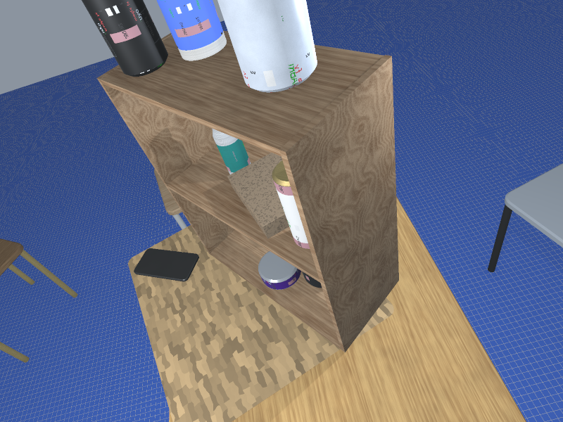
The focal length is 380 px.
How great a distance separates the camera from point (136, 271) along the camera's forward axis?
902 mm

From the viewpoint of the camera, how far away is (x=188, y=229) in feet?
3.17

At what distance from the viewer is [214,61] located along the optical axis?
1.678 feet

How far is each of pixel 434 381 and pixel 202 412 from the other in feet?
1.28

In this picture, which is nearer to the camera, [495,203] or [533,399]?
[533,399]

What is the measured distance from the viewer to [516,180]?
197.2cm

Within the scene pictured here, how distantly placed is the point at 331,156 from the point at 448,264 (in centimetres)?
155.6

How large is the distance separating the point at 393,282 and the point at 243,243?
1.132 feet

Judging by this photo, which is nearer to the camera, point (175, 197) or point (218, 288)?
point (175, 197)

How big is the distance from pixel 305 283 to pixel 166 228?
176.7 cm

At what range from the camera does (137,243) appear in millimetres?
2341

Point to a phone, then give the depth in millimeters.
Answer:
(167,264), 893 millimeters

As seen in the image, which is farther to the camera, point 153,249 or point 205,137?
point 153,249

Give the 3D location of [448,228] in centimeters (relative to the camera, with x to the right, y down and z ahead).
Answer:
(82.2, 8.8, 187.5)

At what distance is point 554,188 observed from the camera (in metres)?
1.34

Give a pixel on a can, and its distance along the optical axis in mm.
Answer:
[277, 272], 760 mm

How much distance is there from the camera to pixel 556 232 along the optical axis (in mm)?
1226

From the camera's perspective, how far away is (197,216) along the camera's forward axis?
0.81m

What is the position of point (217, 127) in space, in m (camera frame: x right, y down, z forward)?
(-0.069, -0.089, 0.406)
